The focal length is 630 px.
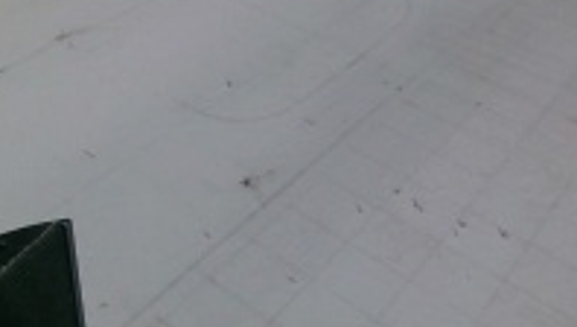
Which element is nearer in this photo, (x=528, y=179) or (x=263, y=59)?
(x=528, y=179)

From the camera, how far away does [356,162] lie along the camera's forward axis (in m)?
0.236

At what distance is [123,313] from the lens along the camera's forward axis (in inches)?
7.03

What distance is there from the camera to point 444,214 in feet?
0.713

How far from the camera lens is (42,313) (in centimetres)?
8.3

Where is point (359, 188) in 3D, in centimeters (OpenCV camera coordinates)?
(2.6, 0.9, 22.5)

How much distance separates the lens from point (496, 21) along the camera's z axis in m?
0.326

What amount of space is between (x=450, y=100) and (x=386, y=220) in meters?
0.081

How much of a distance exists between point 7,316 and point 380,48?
9.66 inches

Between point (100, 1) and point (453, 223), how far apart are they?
19.8 cm

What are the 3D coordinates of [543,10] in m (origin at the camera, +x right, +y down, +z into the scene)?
(0.137, -0.082, 0.339)

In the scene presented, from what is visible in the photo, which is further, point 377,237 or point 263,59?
point 263,59

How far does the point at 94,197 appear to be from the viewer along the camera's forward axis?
21.3 centimetres

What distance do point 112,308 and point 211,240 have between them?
0.037 meters

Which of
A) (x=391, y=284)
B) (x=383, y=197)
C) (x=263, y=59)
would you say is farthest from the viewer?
(x=263, y=59)

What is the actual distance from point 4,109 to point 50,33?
5.5 centimetres

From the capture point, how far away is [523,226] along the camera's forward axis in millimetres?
216

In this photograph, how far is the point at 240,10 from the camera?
1.028 ft

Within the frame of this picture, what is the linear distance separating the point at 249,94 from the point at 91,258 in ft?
0.326

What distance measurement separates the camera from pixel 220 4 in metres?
0.317

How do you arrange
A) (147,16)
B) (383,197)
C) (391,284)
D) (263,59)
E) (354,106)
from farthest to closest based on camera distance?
(147,16), (263,59), (354,106), (383,197), (391,284)

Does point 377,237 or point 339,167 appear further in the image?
point 339,167

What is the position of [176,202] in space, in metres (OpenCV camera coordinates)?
(-0.037, 0.013, 0.213)
